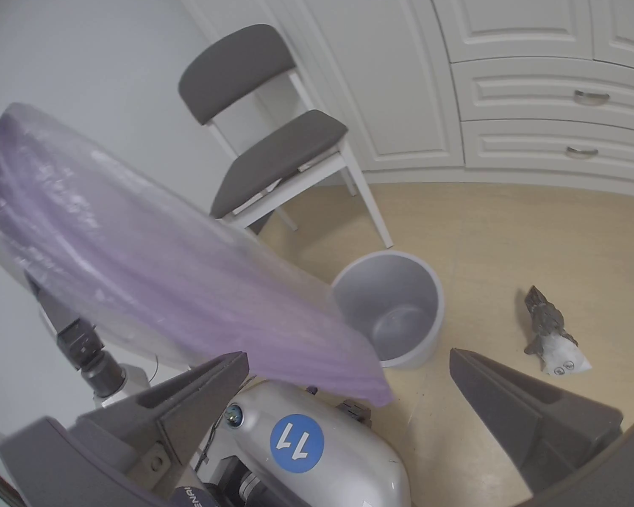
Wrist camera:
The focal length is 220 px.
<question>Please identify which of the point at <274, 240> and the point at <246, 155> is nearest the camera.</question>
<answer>the point at <246, 155></answer>
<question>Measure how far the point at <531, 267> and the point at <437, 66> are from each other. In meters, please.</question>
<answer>0.612 m</answer>
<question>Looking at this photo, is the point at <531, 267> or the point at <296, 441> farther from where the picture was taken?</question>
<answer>the point at <531, 267></answer>
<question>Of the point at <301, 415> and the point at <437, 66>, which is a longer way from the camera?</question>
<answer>the point at <437, 66></answer>
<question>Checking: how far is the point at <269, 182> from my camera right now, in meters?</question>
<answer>0.472 m</answer>
